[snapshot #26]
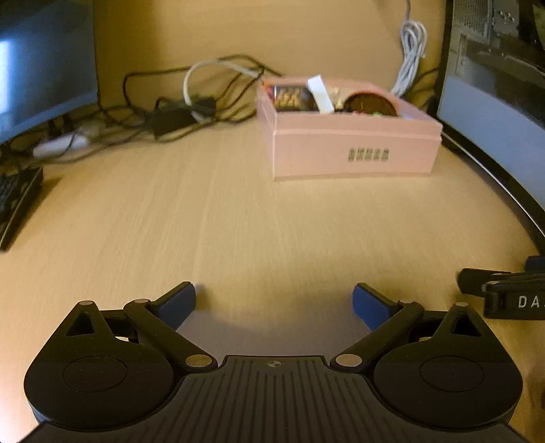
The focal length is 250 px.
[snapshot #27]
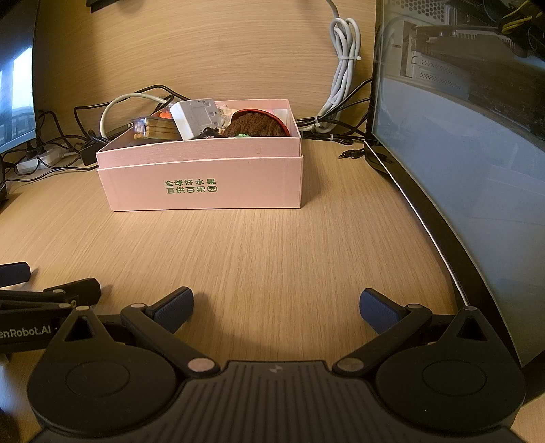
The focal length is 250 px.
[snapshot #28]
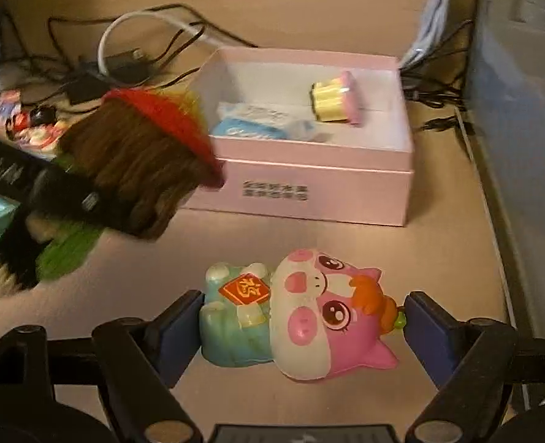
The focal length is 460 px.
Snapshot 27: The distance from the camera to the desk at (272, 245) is 20 centimetres.
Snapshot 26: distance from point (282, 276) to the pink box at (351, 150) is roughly 15 centimetres
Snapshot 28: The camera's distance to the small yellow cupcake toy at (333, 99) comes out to 45 centimetres.
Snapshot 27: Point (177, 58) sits 33 centimetres from the camera.
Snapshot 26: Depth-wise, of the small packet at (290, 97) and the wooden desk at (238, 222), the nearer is the wooden desk.
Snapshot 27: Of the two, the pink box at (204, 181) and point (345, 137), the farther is point (345, 137).
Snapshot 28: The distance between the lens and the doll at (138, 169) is 19 centimetres.
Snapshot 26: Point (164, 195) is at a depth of 24 centimetres.
